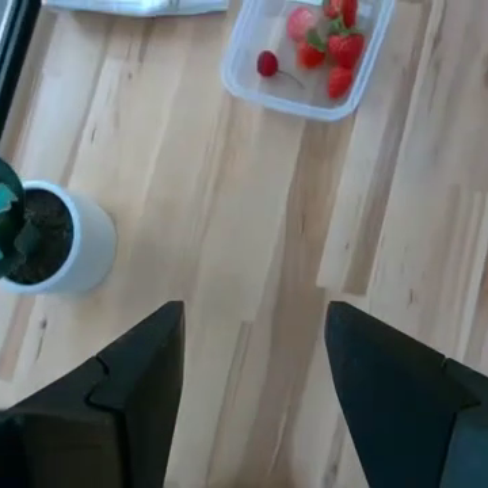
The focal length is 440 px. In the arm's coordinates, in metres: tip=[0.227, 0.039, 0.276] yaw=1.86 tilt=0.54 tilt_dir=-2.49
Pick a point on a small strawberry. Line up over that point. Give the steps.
Small strawberry: pixel (339, 79)
Spot straight below the gripper: (305, 318)
Offset right in the picture ≈ 0.038 m
Offset up in the picture ≈ 0.212 m
Picture right, in the arm's axes = (cos(yaw), sin(yaw)) = (cos(1.86), sin(1.86)) = (-0.285, 0.958)
Picture up, in the arm's axes = (-sin(yaw), cos(yaw)) = (-0.958, -0.285)
Move = offset right · picture right + offset up · picture up = 0.038 · (-0.285, 0.958) + 0.212 · (-0.958, -0.285) = (-0.214, -0.024) m
Target = tip + move = (0.227, 0.039) + (-0.214, -0.024) = (0.013, 0.015) m
Distance to move = √((-0.214)² + (-0.024)²) = 0.215 m
Lined up already (within 0.02 m)? 0.215 ≥ 0.02, so no
